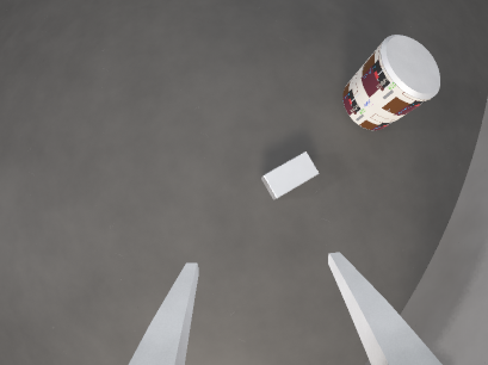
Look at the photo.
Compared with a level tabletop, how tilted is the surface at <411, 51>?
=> Around 0°.
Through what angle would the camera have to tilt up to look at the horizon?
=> Around 82°.
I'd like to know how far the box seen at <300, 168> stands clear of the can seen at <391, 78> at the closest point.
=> Around 0.08 metres.
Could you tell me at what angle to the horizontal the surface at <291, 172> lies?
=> Around 0°.
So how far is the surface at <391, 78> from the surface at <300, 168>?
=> Around 0.13 metres.
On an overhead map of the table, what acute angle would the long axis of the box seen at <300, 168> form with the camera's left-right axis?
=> Around 30°.
